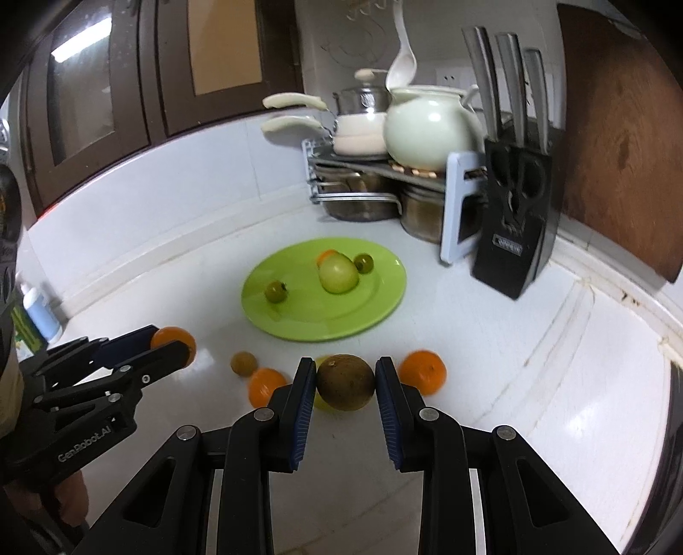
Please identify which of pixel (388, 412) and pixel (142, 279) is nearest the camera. Pixel (388, 412)
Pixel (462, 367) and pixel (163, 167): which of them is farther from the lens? Pixel (163, 167)
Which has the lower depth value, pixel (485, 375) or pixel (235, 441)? Pixel (235, 441)
